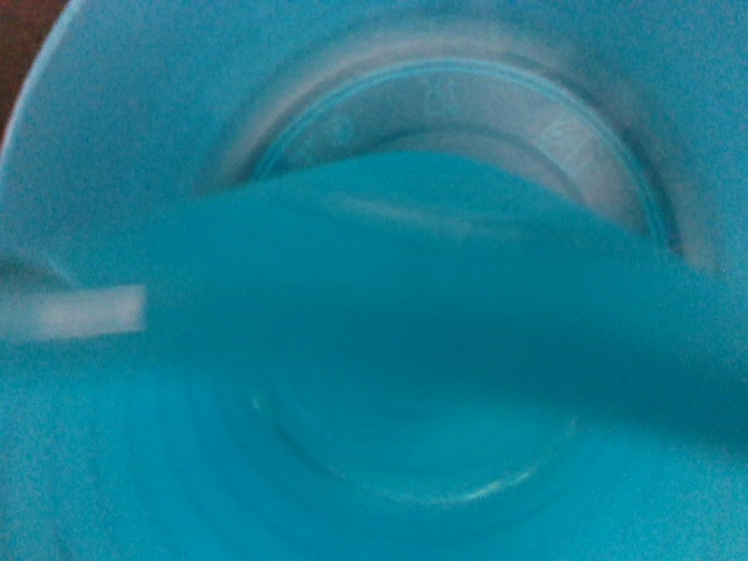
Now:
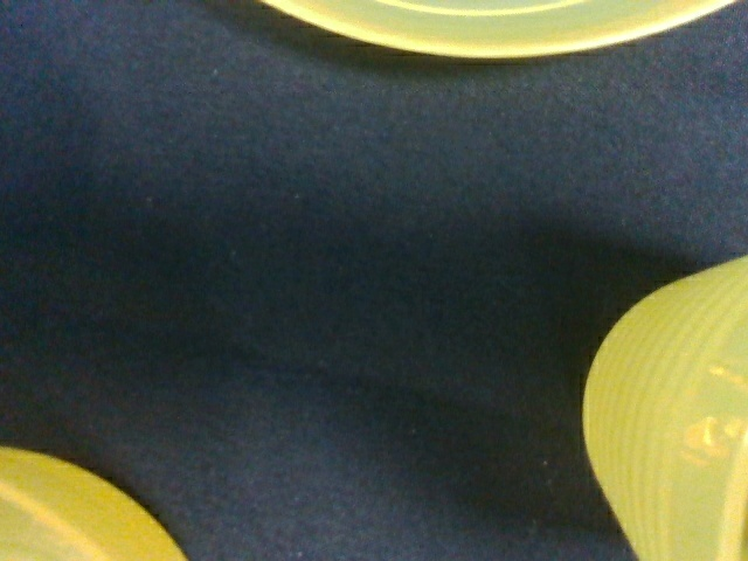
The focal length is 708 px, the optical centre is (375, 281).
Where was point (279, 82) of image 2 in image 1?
out of view
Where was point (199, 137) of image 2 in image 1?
out of view
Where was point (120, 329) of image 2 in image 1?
out of view
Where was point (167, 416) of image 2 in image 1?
out of view
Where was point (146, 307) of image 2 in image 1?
out of view
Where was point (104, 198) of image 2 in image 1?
out of view
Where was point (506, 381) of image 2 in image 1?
out of view
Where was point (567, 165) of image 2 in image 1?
out of view
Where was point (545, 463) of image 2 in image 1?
out of view
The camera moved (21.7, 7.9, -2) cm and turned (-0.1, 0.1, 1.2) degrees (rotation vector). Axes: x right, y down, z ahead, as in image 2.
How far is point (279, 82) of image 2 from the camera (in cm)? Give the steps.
In image 1: out of view, so can't triangulate
Depth ≈ 14.9 cm
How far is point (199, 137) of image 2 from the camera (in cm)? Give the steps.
In image 1: out of view, so can't triangulate
Depth ≈ 14.9 cm
